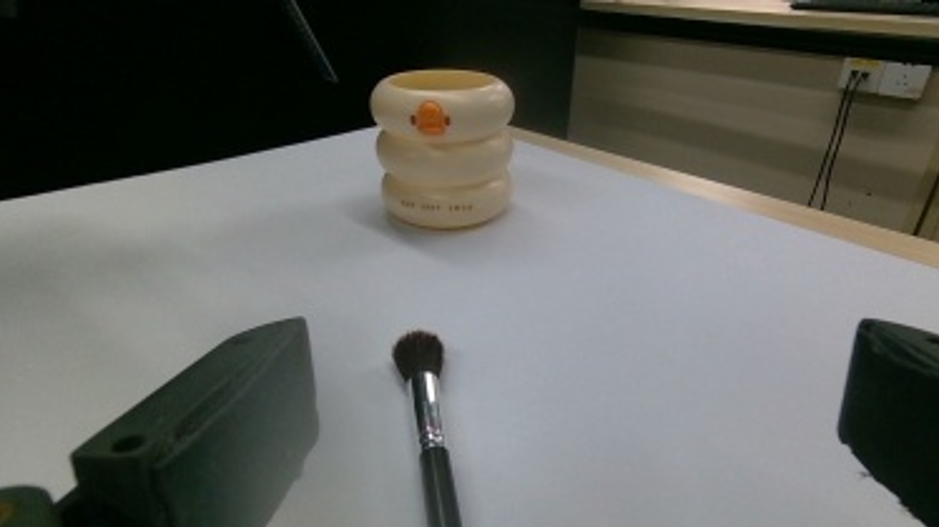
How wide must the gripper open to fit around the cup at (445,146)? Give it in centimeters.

Roughly 9.5 centimeters.

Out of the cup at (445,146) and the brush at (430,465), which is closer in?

The brush.

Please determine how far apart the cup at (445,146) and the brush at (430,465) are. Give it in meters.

Roughly 0.234 meters.

